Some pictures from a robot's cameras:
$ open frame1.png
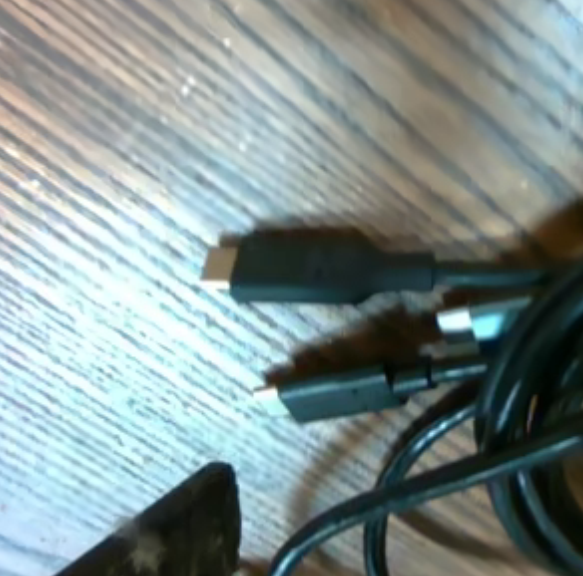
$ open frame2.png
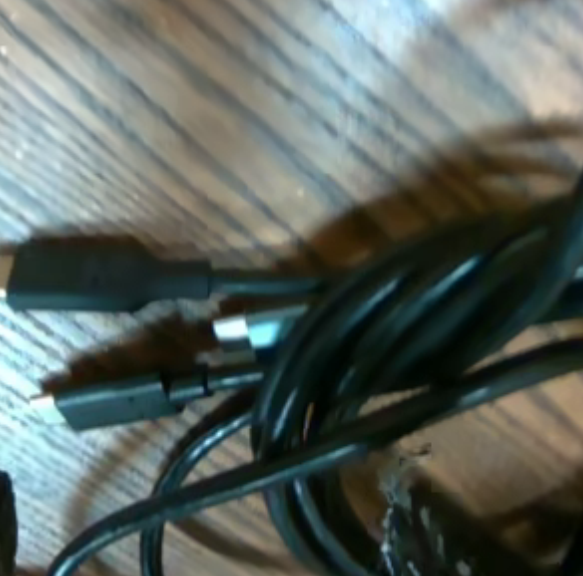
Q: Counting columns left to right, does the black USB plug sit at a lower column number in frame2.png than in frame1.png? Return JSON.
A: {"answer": "yes"}
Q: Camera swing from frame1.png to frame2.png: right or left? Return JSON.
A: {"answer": "right"}
